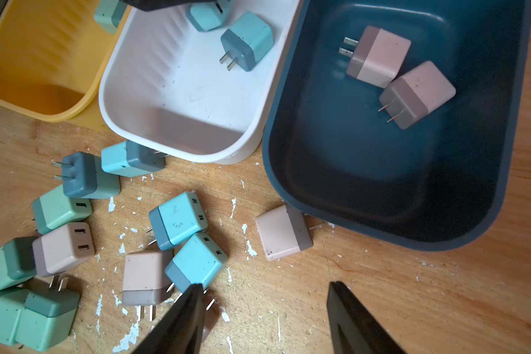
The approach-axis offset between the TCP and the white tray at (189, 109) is 0.195 m.
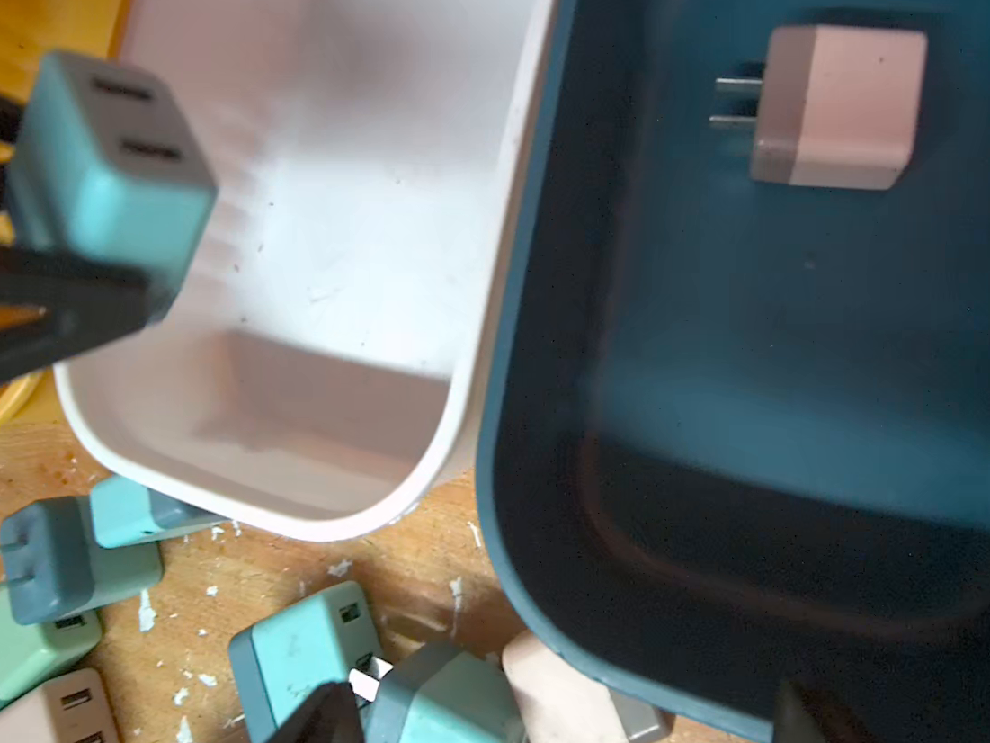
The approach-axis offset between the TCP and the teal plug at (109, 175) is 0.062 m.
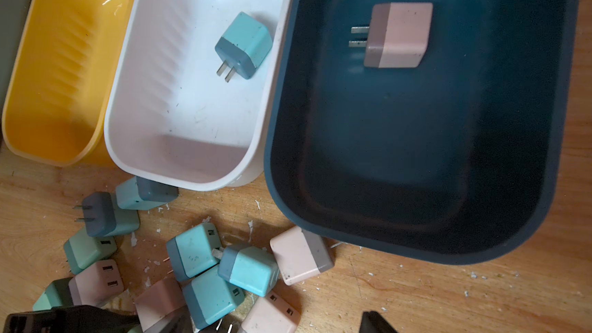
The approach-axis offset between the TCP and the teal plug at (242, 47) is 0.202 m.
